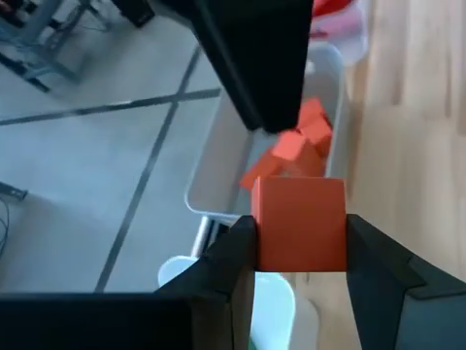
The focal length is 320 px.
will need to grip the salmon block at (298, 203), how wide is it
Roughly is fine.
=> 28 mm
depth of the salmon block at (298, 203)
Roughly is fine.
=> 100 mm
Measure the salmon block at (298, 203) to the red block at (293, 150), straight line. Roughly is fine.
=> 208 mm
